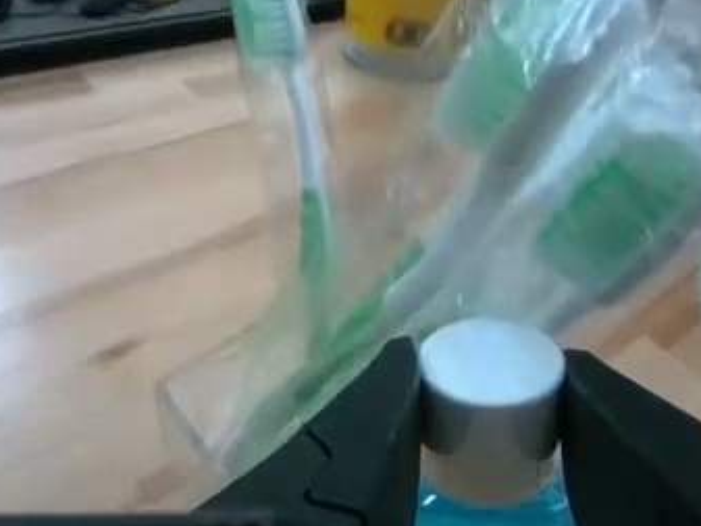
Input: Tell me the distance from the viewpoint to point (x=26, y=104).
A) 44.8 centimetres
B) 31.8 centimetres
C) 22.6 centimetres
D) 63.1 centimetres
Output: A
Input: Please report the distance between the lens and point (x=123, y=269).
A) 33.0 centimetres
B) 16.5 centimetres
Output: A
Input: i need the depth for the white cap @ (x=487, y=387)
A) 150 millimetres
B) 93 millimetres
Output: B
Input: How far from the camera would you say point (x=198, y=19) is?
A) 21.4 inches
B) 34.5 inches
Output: A
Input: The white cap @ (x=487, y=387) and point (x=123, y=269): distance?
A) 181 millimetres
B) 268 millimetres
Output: B
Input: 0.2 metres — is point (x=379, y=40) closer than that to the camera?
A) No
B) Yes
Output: A
